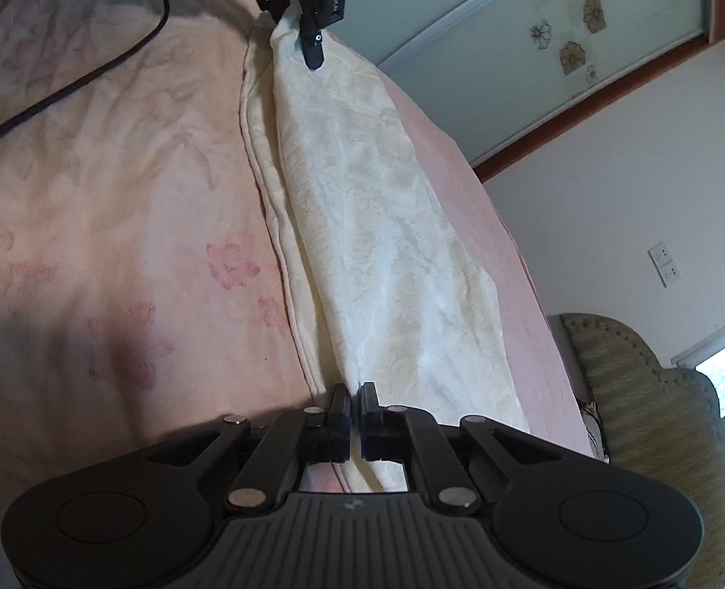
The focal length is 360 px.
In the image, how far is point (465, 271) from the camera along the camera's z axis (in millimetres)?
300

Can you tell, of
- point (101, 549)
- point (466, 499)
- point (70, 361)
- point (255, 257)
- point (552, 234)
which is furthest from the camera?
point (552, 234)

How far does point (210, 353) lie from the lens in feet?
0.371

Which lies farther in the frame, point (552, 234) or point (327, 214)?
point (552, 234)

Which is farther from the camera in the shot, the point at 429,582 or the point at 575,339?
the point at 575,339

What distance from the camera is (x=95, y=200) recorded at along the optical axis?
9.9 cm

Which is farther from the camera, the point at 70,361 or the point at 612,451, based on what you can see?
the point at 612,451

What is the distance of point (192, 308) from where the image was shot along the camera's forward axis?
0.116m

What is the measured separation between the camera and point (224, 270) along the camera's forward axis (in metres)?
0.135

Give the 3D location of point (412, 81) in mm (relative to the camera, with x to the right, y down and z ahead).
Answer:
(163, -689, 1013)

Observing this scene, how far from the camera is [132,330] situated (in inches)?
3.71

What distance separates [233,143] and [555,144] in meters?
1.654

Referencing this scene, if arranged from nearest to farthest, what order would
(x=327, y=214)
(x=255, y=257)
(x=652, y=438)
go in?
(x=255, y=257), (x=327, y=214), (x=652, y=438)

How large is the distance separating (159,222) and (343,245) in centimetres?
9.2

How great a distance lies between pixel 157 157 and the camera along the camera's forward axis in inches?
5.07

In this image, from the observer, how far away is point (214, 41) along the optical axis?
201mm

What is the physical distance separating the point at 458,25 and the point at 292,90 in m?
0.970

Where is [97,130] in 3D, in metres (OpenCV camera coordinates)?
(-0.108, -0.070, 0.107)

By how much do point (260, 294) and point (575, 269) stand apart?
4.882 ft

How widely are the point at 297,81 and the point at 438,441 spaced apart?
234 millimetres

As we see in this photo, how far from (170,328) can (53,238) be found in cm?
5.2

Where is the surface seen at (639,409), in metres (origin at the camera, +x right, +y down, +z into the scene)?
(1.082, 0.426, 1.036)

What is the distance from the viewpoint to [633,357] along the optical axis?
108.9 cm
